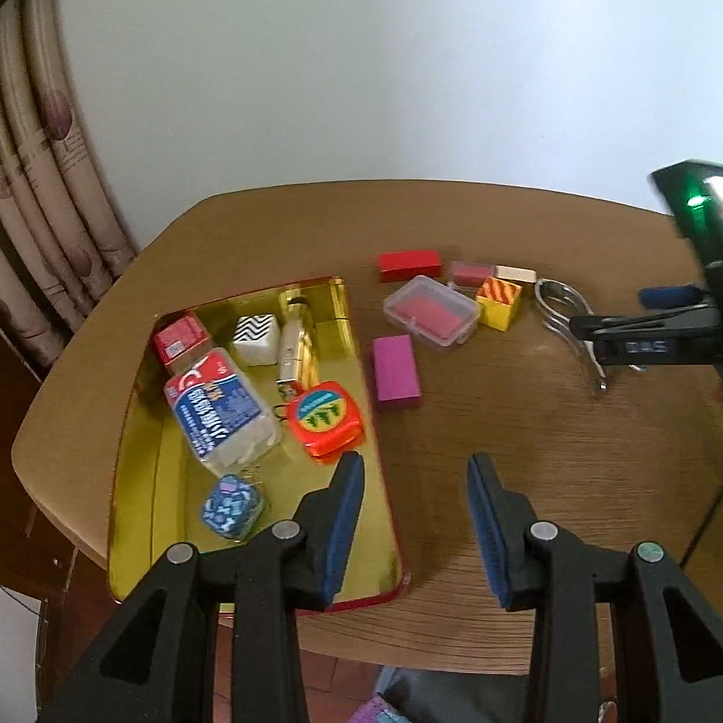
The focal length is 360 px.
<question>How far is the red block at pixel column 395, row 266 from where the picture was taken?
[A] 71.6 cm
[B] 102.9 cm
[C] 34.7 cm
[D] 49.8 cm</question>
<answer>[C]</answer>
<question>I'm wondering whether the pink block at pixel column 395, row 370 is less wide than 5 cm.
[A] No
[B] Yes</question>
<answer>[B]</answer>
